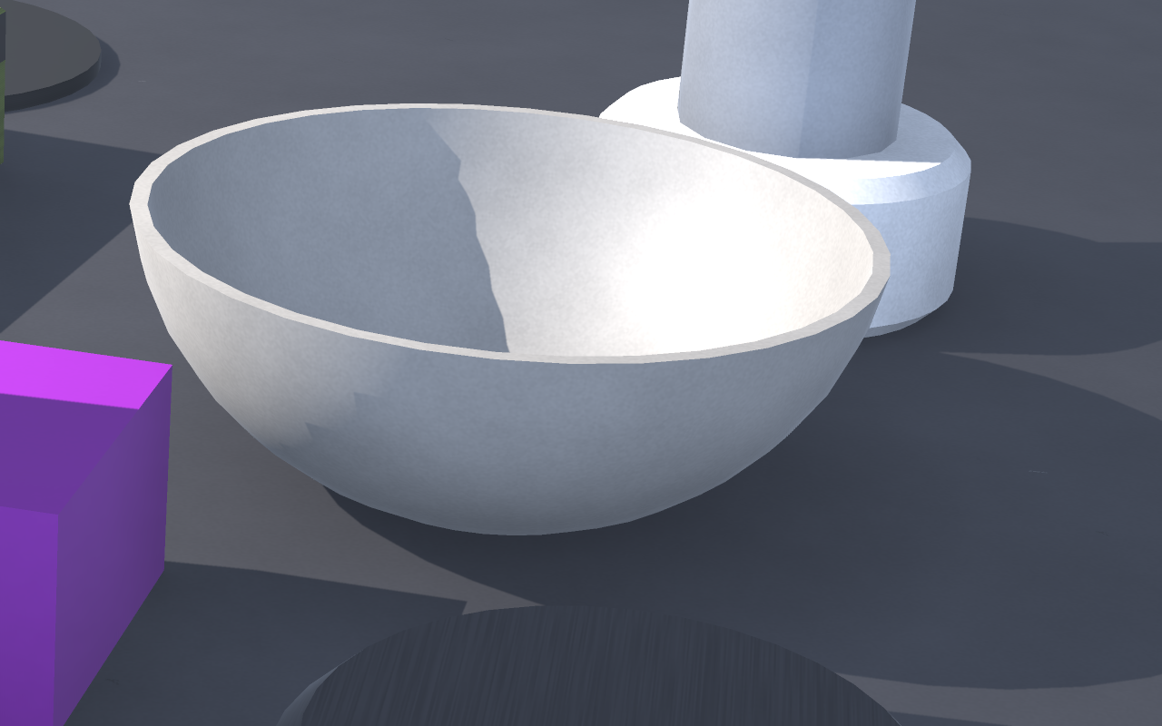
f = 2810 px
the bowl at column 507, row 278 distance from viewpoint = 542 millimetres
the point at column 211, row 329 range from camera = 447 millimetres
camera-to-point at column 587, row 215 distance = 543 millimetres
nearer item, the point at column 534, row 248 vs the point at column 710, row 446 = the point at column 710, row 446
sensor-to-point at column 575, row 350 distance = 534 millimetres
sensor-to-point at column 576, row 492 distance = 447 millimetres
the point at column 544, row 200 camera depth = 544 millimetres
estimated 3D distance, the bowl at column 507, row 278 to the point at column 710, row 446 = 104 millimetres
